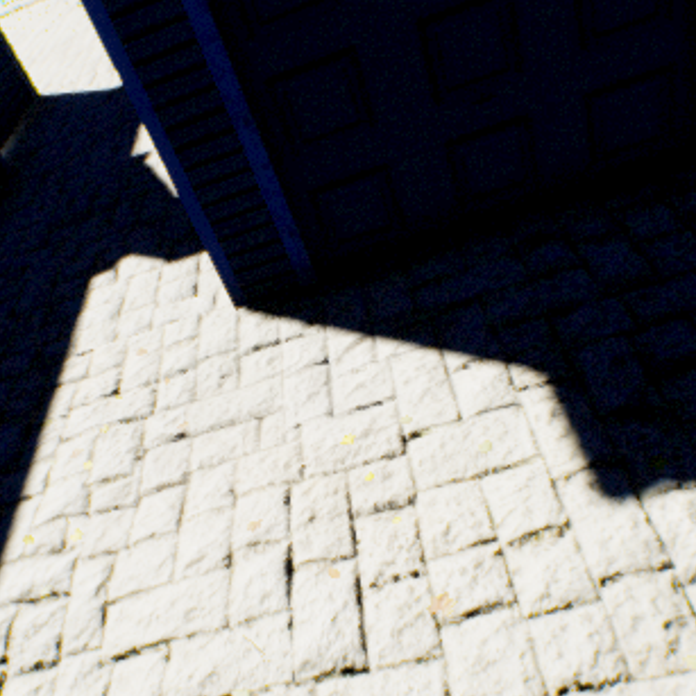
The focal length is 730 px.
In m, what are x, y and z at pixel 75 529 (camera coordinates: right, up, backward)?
(-1.93, -1.28, -4.90)

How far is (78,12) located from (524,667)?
22.5 metres

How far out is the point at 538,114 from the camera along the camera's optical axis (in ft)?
18.7

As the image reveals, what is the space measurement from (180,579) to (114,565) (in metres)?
0.55

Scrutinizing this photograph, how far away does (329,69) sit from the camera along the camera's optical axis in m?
5.32

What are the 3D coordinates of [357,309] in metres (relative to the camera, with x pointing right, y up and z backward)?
(0.05, 0.30, -5.90)

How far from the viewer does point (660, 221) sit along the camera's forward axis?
5.60 metres

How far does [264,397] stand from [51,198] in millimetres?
6418

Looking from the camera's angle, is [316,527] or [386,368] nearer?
[316,527]

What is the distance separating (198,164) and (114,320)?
2.11 metres

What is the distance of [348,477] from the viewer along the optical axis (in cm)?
458

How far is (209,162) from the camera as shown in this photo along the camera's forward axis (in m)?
5.59

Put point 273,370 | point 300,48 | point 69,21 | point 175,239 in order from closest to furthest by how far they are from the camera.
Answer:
point 300,48
point 273,370
point 175,239
point 69,21

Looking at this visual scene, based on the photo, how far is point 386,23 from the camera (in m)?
5.18

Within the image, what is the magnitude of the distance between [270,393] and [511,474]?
1962 mm

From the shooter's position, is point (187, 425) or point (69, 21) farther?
point (69, 21)

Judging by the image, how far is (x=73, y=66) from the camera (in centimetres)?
1580

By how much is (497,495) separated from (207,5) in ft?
12.1

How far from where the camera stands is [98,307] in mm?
7258

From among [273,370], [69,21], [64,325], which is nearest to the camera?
[273,370]

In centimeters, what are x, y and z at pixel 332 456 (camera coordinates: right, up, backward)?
(-12, -72, -476)

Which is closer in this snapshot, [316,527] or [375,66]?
[316,527]

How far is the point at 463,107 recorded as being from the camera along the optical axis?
5.61 metres
